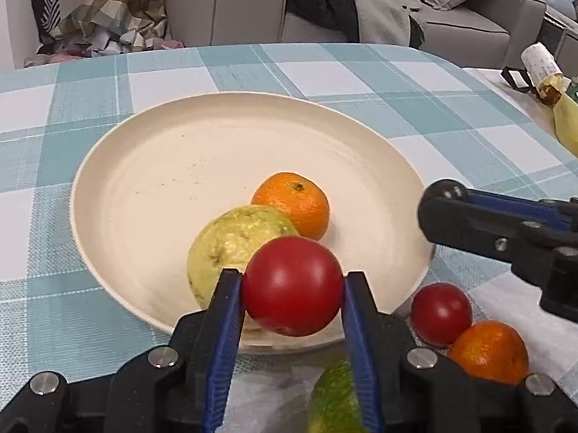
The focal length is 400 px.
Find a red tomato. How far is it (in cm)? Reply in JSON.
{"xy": [294, 287], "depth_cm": 10.7}
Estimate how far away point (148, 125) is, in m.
0.248
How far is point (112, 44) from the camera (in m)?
1.236
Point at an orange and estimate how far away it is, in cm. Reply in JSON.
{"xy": [292, 203], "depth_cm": 18.9}
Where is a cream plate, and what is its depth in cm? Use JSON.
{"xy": [174, 168], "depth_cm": 24.2}
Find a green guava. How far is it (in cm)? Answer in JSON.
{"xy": [233, 245], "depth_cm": 14.4}
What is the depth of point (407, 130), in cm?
33.5
